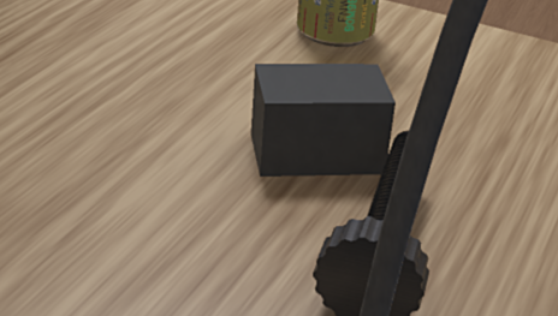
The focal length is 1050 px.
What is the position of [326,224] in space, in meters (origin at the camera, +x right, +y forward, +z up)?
(0.023, 0.518, -0.033)

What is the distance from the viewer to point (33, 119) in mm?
584

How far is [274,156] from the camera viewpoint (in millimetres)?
545

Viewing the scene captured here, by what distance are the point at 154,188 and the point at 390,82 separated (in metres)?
0.187

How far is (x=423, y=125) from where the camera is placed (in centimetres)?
25.5

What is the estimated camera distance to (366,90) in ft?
1.791

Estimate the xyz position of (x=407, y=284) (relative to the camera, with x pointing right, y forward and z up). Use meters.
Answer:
(0.053, 0.436, -0.053)

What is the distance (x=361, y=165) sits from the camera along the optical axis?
555mm

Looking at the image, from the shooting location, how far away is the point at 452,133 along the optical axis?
60.2 centimetres

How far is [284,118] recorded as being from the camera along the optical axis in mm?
533

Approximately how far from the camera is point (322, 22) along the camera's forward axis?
678mm

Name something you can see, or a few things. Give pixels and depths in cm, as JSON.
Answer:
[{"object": "block", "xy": [321, 119], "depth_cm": 53.6}]
